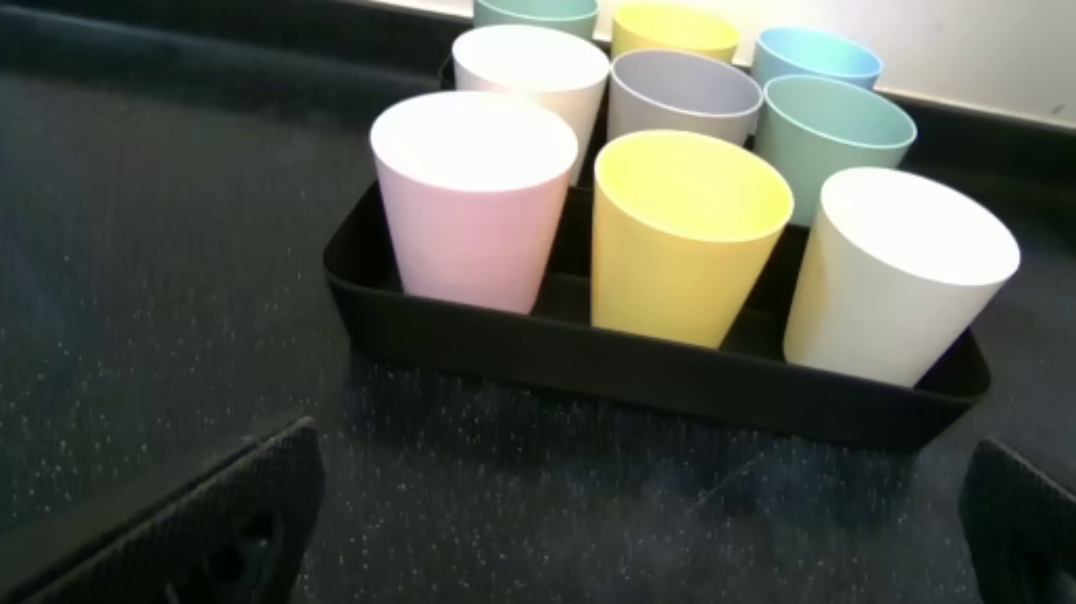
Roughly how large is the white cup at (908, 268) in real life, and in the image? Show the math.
Physical size ≈ 8.7 cm
Opposite edges: (881, 383), (930, 180)
Size in the image = √((930 − 881)² + (383 − 180)²) = 209 px
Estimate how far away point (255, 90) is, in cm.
43.7
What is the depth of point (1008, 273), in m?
0.238
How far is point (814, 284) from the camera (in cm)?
26.5
